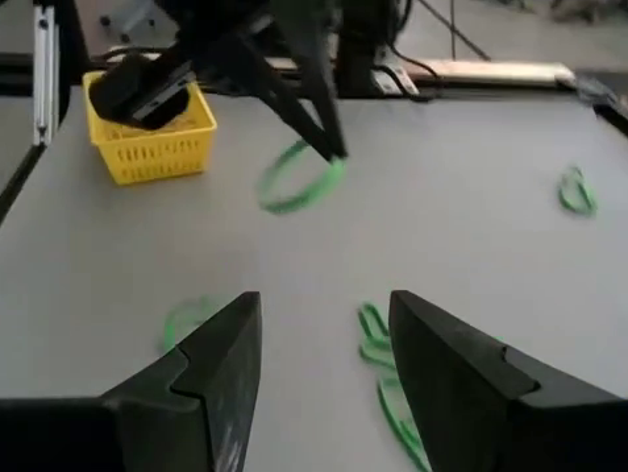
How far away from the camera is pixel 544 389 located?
0.206 ft

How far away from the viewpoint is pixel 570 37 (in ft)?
11.833

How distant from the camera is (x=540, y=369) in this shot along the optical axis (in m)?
0.069

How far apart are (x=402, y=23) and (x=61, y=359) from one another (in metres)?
0.533

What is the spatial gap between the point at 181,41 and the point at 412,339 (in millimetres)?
182

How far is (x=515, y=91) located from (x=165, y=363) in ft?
2.388

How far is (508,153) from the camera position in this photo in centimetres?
53.7

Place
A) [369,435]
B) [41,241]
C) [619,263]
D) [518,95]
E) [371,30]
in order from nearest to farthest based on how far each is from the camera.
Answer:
[369,435], [41,241], [619,263], [371,30], [518,95]

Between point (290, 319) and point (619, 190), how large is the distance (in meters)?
0.420

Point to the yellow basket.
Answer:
(153, 136)

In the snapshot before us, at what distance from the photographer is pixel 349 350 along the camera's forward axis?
307 millimetres

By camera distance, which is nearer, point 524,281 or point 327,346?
point 327,346

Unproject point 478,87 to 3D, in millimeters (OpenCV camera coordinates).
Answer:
(248, -225, 668)

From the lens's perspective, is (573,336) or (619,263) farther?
(619,263)

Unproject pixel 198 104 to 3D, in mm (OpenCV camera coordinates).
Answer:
(-119, -133, 432)

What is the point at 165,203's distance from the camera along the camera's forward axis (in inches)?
15.55

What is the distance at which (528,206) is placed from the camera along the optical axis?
1.516 ft

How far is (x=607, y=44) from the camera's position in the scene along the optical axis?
3581mm
